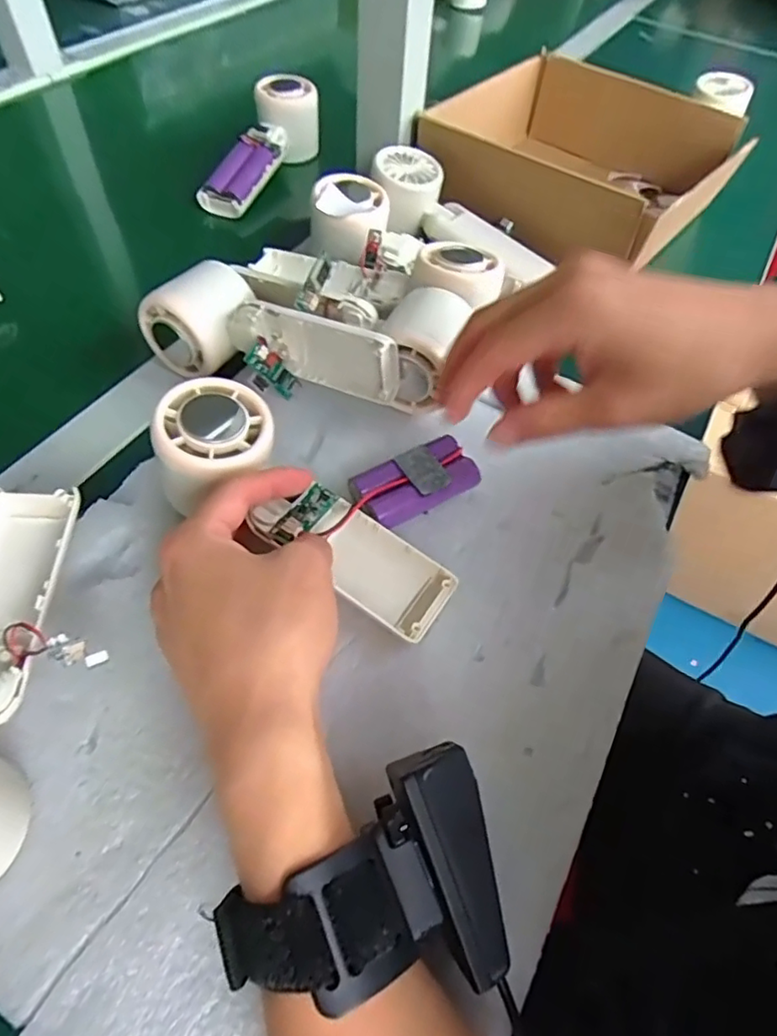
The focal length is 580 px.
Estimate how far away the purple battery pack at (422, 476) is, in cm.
31.8
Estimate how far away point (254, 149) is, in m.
0.502
